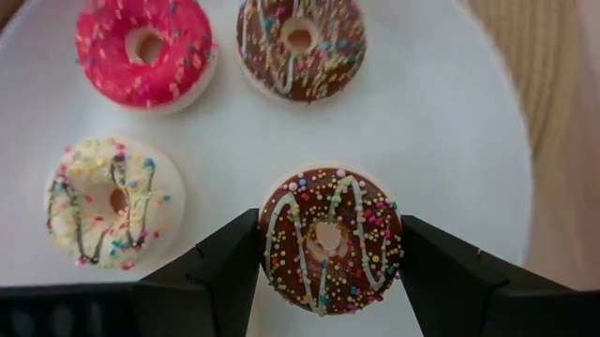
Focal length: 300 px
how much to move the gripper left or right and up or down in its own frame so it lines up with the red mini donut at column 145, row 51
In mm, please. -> left: 66 mm, up: 59 mm
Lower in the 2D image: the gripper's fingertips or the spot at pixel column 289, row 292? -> the spot at pixel column 289, row 292
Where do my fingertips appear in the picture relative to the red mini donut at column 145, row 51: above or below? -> below
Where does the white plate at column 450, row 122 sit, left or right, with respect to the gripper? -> right
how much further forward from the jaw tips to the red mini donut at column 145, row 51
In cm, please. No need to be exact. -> 2 cm
